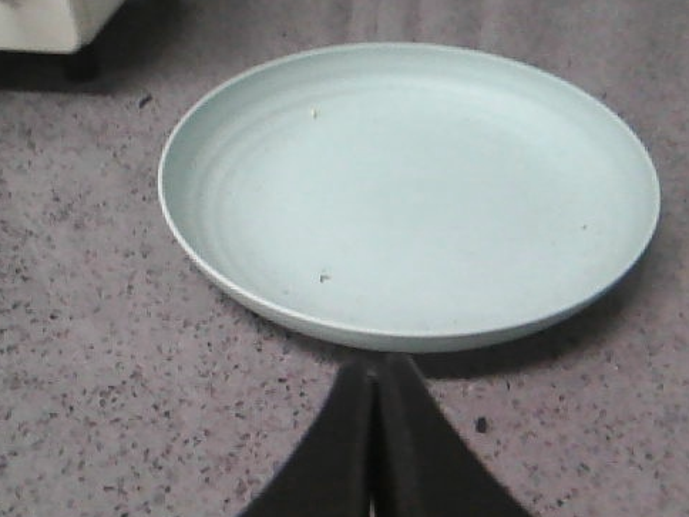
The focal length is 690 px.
Please tell me the depth of the pale green empty plate located at (407, 190) as seen from the camera. (Unit: mm) Just the number. 306
Which is nearer to the camera, would you say: the surface at (679, 198) or the surface at (140, 116)? surface at (679, 198)
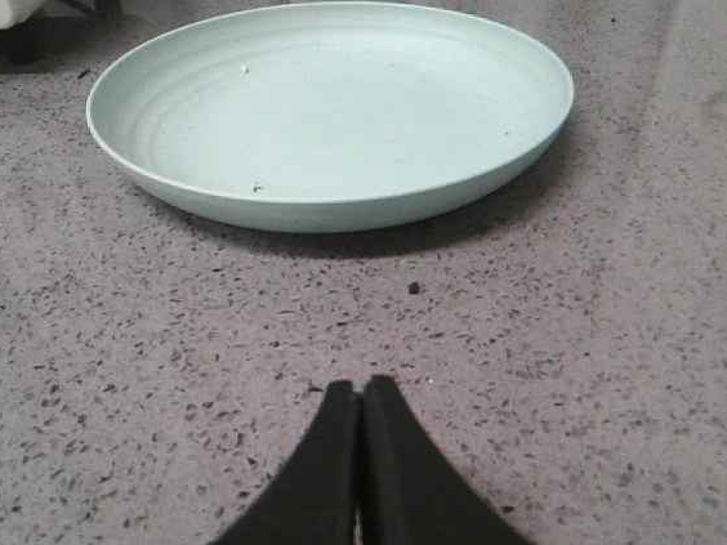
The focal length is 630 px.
Please tell me the depth of the pale green plate located at (331, 114) as seen from the camera. (Unit: mm) Just the number. 294
Which is nearer to the camera, would you say: the surface at (178, 202) or the surface at (110, 541)? surface at (110, 541)
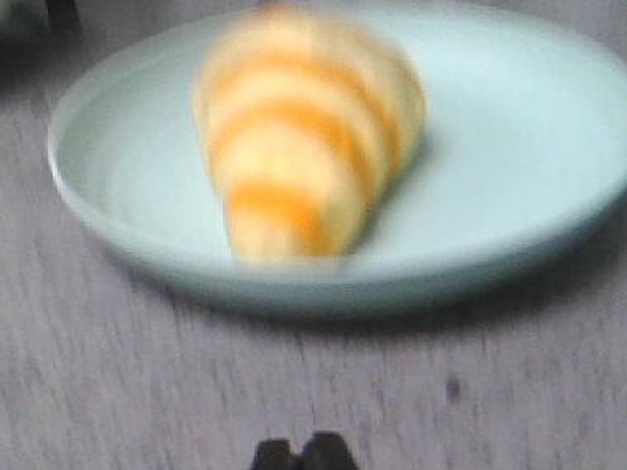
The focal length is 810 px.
Please tell me the depth of the surface at (58, 419) as seen from the camera. (Unit: mm) Just the number. 202
Which is nearer to the camera, would you say: the pale blue plate located at (518, 147) or the golden-yellow bread located at (304, 122)? golden-yellow bread
